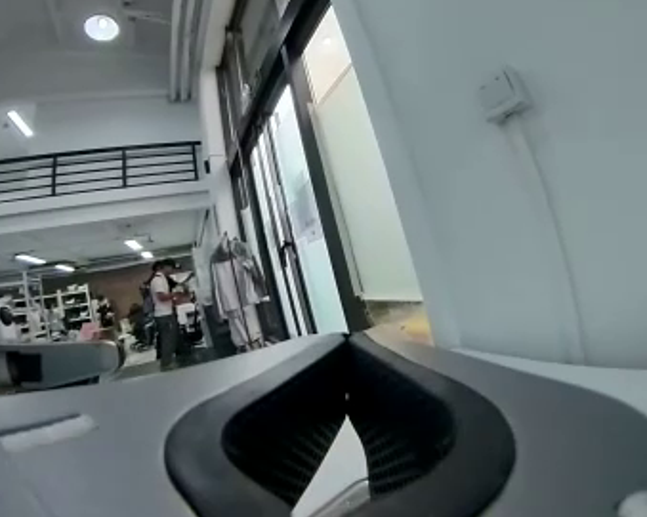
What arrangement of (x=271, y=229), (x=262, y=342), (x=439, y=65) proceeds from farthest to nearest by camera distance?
(x=262, y=342) → (x=271, y=229) → (x=439, y=65)

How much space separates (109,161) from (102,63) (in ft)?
6.07

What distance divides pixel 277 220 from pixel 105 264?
4.20m

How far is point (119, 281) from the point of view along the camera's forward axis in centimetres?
503.9

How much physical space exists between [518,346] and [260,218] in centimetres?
323.2

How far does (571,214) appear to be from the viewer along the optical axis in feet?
1.30

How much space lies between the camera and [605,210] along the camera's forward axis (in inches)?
13.40

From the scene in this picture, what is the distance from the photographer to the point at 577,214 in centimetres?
38.6

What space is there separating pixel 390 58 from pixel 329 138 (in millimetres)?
1132

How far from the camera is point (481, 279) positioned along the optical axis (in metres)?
0.60

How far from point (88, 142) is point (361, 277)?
5.24 m

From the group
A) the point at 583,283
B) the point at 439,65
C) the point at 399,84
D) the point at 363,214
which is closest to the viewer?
the point at 583,283

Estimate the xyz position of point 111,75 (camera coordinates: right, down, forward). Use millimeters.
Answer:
(-3972, -3072, 3862)

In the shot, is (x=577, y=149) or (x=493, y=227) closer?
(x=577, y=149)

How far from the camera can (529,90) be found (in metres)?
0.39

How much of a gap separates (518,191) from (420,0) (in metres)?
0.54

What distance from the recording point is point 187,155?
192.05 inches

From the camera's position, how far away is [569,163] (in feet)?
1.22

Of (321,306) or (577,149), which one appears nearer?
(577,149)

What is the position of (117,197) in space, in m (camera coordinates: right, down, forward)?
(-3.523, -0.876, 4.261)

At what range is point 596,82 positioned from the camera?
0.28m

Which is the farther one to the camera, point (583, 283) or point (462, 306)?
point (462, 306)

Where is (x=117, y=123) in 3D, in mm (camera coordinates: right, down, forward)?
(-3809, -2242, 4200)
